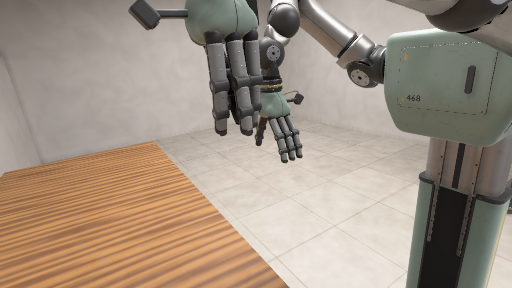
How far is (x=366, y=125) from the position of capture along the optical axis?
4511mm

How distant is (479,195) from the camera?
767 mm

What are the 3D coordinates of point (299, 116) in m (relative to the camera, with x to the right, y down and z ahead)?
(1.009, -0.638, 5.979)

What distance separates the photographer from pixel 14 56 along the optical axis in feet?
12.400

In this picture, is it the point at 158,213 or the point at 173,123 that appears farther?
the point at 173,123

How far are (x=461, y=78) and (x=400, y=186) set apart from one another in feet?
7.963

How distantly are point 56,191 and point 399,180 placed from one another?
9.884ft

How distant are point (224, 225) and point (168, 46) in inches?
183.04

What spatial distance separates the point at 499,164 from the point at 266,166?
2787 mm

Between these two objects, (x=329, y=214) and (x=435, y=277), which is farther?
(x=329, y=214)

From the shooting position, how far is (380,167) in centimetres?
315.5

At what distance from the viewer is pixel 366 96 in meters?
4.382

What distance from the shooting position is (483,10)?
31.9 centimetres

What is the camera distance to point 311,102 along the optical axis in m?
5.540

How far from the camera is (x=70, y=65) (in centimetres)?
414.6

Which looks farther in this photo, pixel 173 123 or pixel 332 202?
pixel 173 123

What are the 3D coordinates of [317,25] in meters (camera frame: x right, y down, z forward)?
(0.188, -0.362, 0.788)

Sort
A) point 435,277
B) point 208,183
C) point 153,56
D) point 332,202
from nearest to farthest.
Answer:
point 435,277 → point 332,202 → point 208,183 → point 153,56

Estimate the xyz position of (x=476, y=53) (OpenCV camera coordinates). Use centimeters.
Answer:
(46.7, -19.2, 54.5)

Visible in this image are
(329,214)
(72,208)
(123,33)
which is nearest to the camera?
(72,208)

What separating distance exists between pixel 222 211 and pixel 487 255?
6.580ft

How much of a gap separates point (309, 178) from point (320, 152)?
0.881m

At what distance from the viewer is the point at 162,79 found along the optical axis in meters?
4.928
